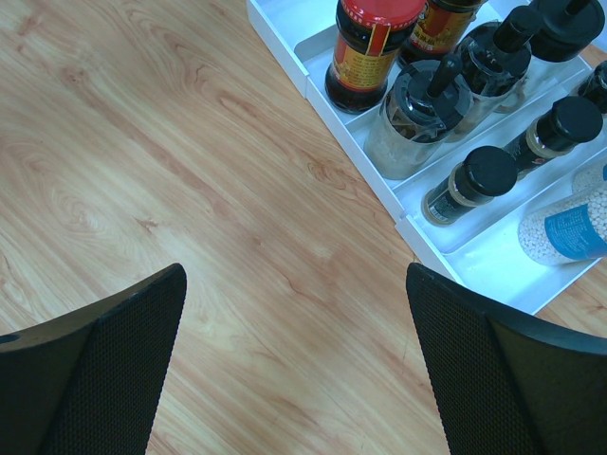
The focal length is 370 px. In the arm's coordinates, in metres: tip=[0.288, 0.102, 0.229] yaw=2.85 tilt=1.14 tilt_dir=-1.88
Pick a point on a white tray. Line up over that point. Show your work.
White tray: pixel (477, 251)
Going straight down, the gripper lands at: (286, 307)
Offset right in the picture ~ 0.193 m
Offset up in the picture ~ 0.056 m
Picture right, in the arm's axes = (cos(yaw), sin(yaw)) = (cos(2.85), sin(2.85)) = (-0.958, 0.287)
Picture up, in the arm's axes = (-sin(yaw), cos(yaw)) = (-0.287, -0.958)
Move = offset right * picture right + offset up * picture up = 0.193 * (-0.958, 0.287) + 0.056 * (-0.287, -0.958) = (-0.201, 0.002) m
Goal = tip + move = (0.288, 0.102) + (-0.201, 0.002) = (0.087, 0.104) m
Distance to move = sqrt((-0.201)**2 + 0.002**2) = 0.201 m
Lined up before the move (within 0.02 m)? 0.201 >= 0.02, so no
